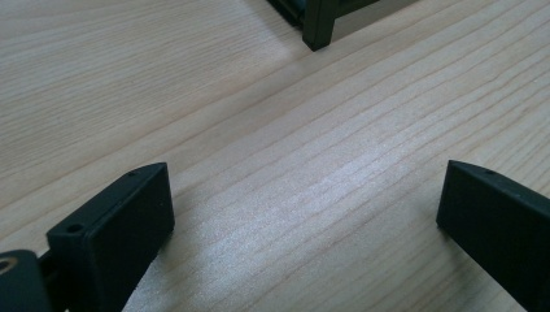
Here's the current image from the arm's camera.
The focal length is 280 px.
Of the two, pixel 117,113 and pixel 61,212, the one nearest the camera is pixel 61,212.
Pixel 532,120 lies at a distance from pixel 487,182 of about 121 mm.
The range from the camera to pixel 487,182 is 82 mm.
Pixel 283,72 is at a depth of 175 mm.
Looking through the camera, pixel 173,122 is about 158 mm away.
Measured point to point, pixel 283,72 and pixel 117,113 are 100 mm apart.
